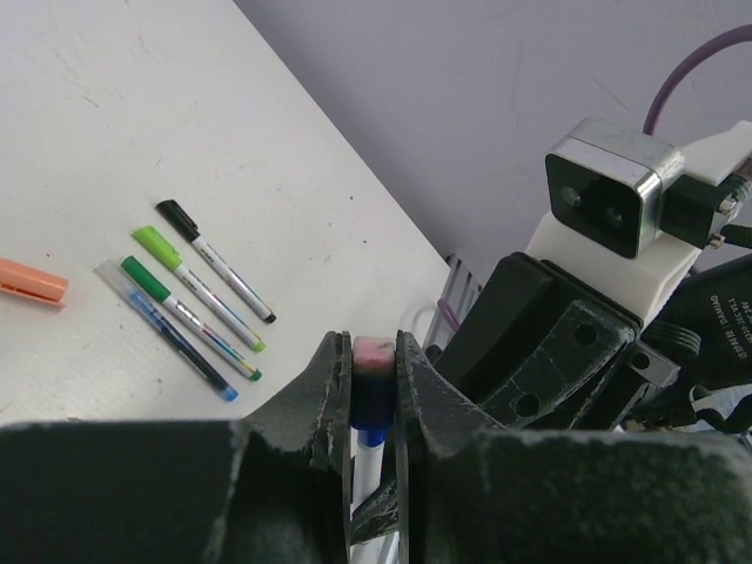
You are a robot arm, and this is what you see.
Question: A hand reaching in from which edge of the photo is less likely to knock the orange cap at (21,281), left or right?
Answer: right

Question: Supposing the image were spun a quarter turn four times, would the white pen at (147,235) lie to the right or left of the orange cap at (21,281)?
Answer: right

